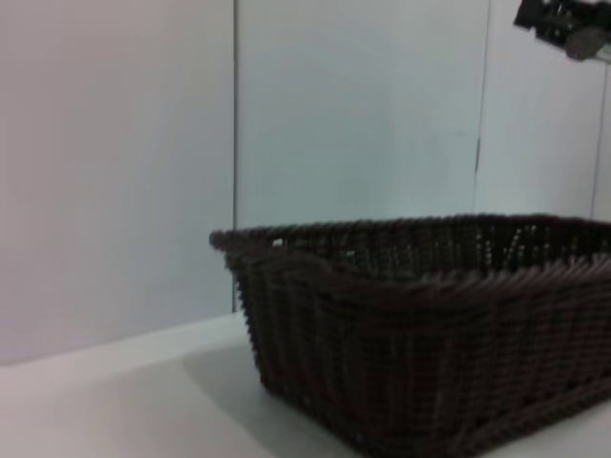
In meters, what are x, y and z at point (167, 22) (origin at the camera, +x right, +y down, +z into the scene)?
(-0.111, -0.178, 0.497)

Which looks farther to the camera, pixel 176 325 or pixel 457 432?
pixel 176 325

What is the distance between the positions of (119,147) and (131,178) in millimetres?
30

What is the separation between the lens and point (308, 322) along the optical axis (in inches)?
14.84

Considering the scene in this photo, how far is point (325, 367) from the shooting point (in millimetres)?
379

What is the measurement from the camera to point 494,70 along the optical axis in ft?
2.619

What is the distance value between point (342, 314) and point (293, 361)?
83 mm

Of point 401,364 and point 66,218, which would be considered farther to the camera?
point 66,218

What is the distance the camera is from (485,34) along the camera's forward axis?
0.770 metres

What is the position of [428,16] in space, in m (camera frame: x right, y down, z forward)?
(0.152, -0.254, 0.693)

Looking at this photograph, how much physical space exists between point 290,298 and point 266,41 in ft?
0.952

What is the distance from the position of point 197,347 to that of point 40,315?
0.434 ft

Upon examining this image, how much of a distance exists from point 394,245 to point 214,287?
186 millimetres

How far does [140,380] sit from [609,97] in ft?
3.120

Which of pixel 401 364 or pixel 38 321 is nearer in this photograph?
pixel 401 364

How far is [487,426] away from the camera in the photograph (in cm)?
37.5

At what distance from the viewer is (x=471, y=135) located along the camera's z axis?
0.797m

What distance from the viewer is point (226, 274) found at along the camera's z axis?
1.971ft

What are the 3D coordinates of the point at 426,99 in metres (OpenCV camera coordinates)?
(0.157, -0.164, 0.723)

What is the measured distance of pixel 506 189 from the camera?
882 millimetres

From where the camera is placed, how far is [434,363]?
0.329m
